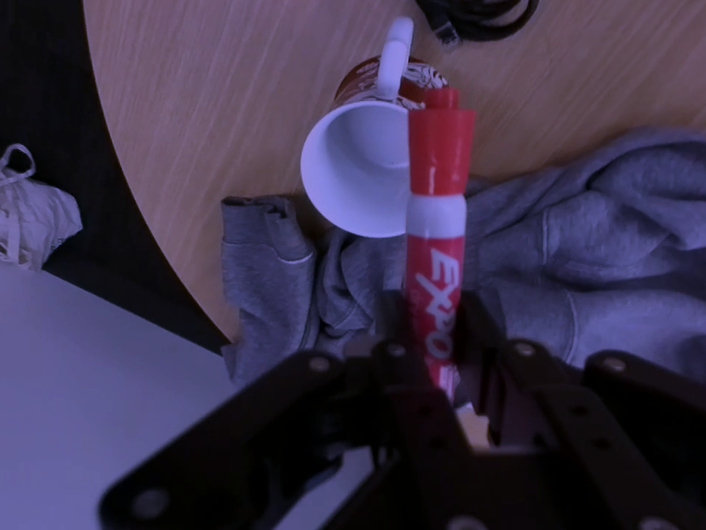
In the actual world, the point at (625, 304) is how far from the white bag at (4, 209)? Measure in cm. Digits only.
147.8
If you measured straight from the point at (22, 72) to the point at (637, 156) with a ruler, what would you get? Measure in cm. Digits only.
136.2
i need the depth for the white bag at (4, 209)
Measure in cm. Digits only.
135.6
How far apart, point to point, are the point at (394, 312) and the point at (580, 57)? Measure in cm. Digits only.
28.1
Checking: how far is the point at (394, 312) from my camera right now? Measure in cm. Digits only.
15.0
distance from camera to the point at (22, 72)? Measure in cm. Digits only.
123.6
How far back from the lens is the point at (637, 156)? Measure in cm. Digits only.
34.1
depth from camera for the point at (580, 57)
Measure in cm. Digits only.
35.1
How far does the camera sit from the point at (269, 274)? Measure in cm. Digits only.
49.4
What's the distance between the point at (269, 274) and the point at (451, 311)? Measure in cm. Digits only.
35.1
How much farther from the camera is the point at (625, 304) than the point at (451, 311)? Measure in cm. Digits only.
19.9
